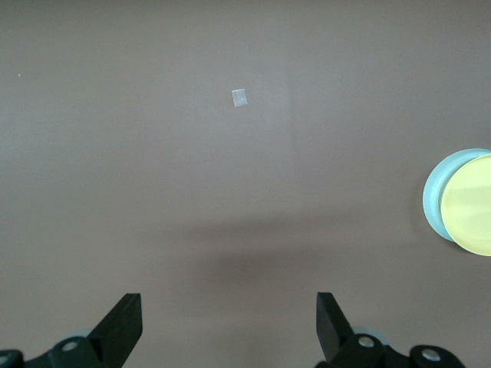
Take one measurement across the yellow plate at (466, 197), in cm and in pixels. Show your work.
Actual size: about 15.5 cm
Edge pixels: (465, 164), (465, 248)
Apparent size = 248 - 164 = 84 px
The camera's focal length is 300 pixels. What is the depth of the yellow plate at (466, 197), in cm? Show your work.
Depth = focal length * actual size / apparent size = 300 * 15.5 / 84 = 55.4 cm
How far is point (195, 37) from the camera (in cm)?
53.6
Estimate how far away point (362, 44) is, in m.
0.528
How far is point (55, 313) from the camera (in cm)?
61.9
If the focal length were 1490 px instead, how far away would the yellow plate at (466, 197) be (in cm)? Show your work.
Depth = focal length * actual size / apparent size = 1490 * 15.5 / 84 = 274.9 cm
